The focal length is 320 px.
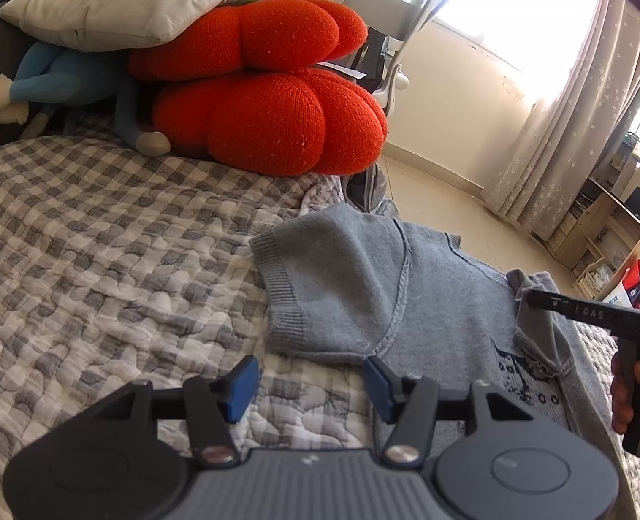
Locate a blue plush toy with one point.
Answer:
(60, 83)

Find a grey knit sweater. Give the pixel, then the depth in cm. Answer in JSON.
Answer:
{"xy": [432, 294], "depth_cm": 27.7}

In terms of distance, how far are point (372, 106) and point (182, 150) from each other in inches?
11.22

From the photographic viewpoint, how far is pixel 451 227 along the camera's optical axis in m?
1.535

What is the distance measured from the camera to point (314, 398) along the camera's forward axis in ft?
0.542

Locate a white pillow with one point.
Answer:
[111, 15]

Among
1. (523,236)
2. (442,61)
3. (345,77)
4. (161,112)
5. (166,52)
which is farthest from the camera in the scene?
(523,236)

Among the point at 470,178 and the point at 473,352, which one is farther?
the point at 470,178

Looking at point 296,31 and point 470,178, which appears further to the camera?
point 470,178

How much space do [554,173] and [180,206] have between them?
92.86 inches

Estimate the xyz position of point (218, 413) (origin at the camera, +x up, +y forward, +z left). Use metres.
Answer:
(-0.039, 0.072, 0.026)

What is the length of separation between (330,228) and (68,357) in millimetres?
215

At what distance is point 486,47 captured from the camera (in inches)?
60.99

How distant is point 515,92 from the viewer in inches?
66.06

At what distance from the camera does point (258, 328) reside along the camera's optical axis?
0.654 ft

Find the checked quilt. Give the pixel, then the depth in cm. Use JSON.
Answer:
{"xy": [103, 244], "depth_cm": 21.6}

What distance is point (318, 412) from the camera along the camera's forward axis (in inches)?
6.26

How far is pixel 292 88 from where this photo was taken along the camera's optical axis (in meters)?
0.335

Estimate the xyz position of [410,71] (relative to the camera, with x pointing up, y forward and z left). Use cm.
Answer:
(126.7, 176.7, -60.4)

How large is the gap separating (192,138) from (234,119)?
2.30 inches

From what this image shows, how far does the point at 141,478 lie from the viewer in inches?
1.58
